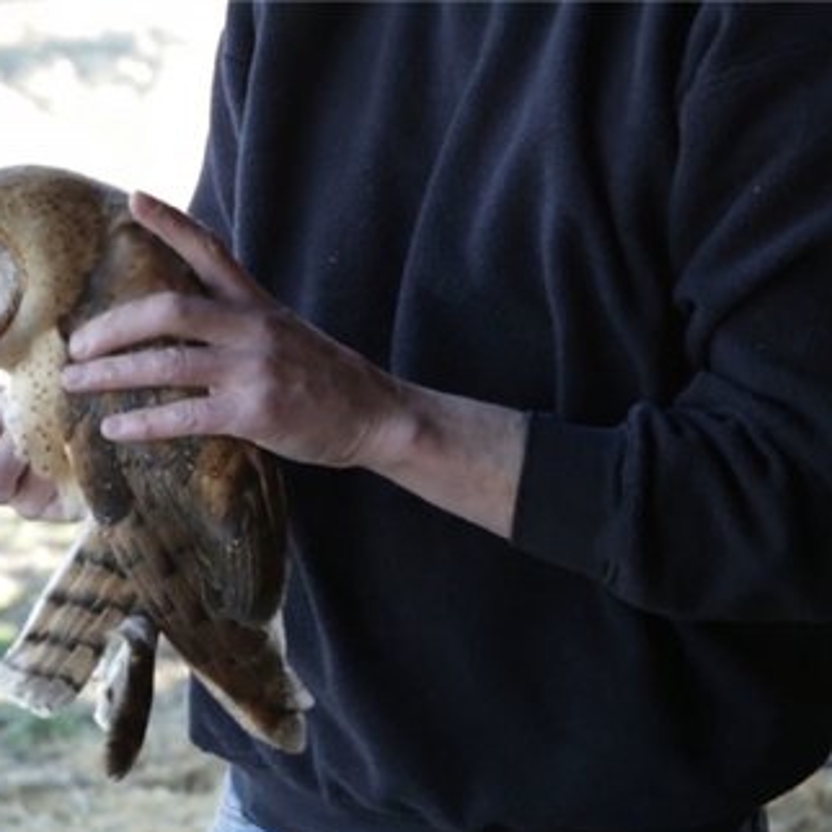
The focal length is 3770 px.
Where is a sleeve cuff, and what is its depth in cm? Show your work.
Location: (569, 494)
Edge pixels: (564, 422), (577, 572)
Size in the image = √((577 − 564)² + (572 − 422)²) = 151 px
Real size ≈ 8.1 cm
Distance = focal length × real size ÷ size in the image = 3770 × 8.1 ÷ 151 = 202.2 cm
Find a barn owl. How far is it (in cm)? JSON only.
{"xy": [133, 497], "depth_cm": 205.4}
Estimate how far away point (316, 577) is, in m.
2.25
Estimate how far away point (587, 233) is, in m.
2.10
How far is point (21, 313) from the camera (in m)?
2.02
